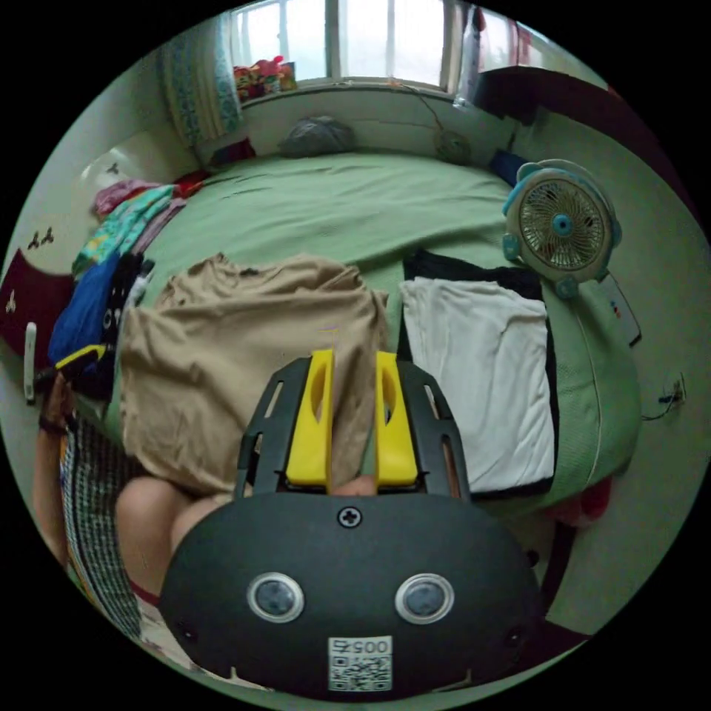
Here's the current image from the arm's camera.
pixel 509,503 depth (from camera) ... 22.7cm
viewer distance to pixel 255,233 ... 45.0cm
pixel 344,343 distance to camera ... 29.8cm
